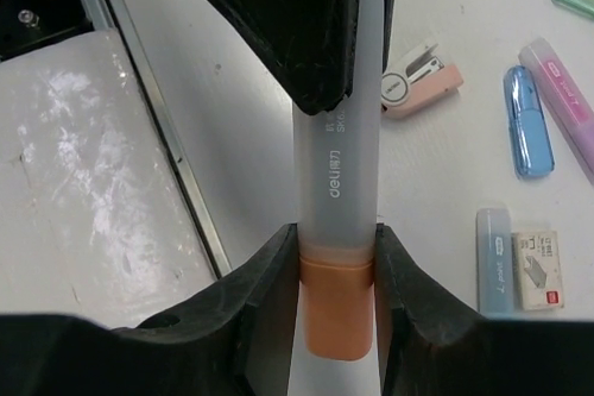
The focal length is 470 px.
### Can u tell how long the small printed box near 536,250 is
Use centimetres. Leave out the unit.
5.2

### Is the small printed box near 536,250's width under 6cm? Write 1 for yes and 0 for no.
1

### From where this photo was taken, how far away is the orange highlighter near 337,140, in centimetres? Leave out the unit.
12.8

